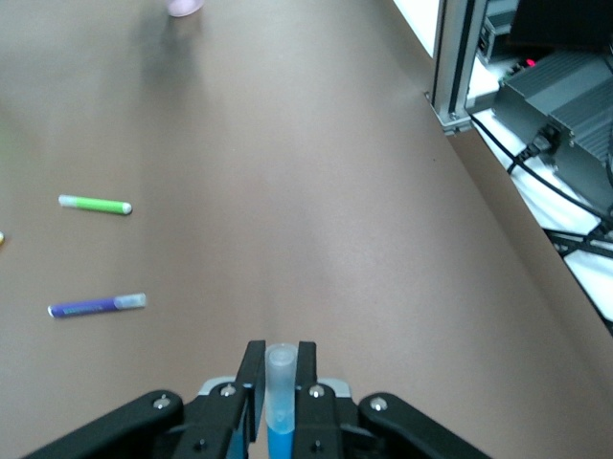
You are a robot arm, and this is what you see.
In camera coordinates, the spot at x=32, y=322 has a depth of 48.6 cm.
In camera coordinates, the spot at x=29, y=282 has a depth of 52.1 cm.
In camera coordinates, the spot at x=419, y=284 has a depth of 41.6 cm.
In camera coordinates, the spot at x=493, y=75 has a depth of 56.8 cm.
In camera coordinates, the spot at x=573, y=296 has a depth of 38.0 cm.
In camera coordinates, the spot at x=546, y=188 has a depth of 44.9 cm.
